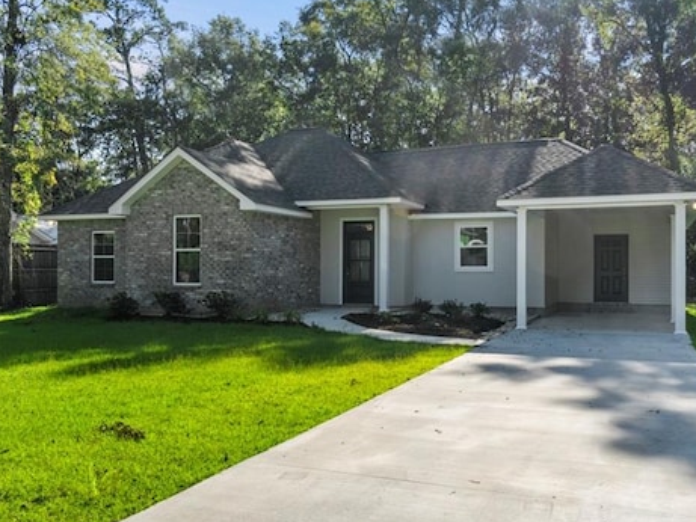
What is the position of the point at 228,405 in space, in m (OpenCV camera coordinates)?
(-1.20, 1.46, 6.43)

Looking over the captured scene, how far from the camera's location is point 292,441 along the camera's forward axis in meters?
5.25

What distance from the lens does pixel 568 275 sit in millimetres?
17062

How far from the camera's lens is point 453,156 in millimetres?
18730

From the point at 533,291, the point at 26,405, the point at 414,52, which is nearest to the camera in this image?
the point at 26,405

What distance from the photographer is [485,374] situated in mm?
8003

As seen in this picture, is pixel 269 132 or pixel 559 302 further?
pixel 269 132

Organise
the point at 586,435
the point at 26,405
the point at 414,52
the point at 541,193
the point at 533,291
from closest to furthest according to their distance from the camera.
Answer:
the point at 586,435, the point at 26,405, the point at 541,193, the point at 533,291, the point at 414,52

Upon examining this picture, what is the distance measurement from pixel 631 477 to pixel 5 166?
781 inches

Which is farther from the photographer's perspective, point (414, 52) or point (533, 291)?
point (414, 52)

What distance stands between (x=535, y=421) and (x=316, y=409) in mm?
2119

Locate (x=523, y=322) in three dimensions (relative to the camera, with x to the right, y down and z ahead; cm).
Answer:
(360, 126, 1259)

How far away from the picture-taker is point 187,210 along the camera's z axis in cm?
1549

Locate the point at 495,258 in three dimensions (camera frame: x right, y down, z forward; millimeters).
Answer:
(3731, -58, 15470)

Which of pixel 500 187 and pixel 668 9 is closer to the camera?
pixel 500 187

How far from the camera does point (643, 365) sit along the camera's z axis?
8.40 m

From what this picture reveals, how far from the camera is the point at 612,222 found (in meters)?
16.5

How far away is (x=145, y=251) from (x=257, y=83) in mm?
17679

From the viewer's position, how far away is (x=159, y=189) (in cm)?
1583

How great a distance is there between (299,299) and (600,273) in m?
8.24

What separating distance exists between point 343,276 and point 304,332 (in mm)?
4533

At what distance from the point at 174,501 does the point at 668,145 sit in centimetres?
2700

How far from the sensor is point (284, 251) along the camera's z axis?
15602mm
